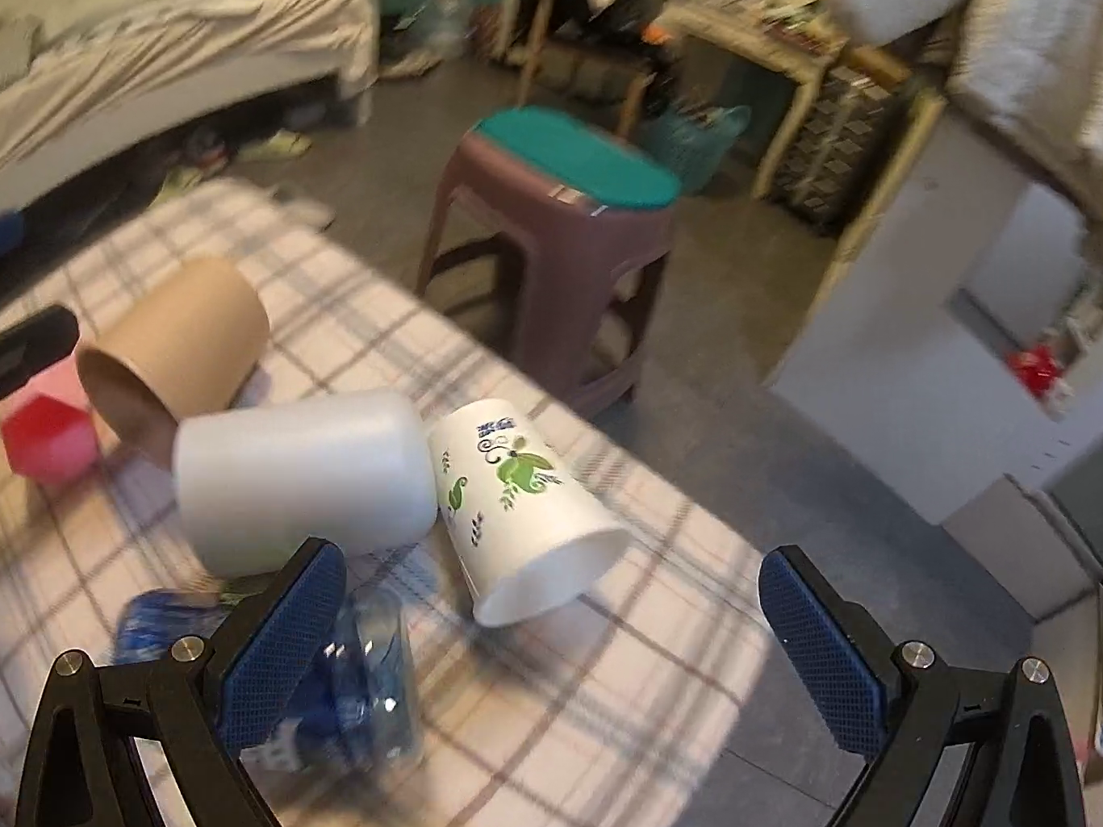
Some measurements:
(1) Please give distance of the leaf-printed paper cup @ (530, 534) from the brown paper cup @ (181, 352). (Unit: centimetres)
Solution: approximately 17.7 cm
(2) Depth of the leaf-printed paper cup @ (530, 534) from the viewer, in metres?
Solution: approximately 0.176 m
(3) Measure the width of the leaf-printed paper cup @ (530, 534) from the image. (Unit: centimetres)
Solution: approximately 5.8 cm
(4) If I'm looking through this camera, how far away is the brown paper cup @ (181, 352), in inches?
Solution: approximately 7.1 in
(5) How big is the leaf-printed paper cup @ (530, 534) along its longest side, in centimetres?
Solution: approximately 10.1 cm
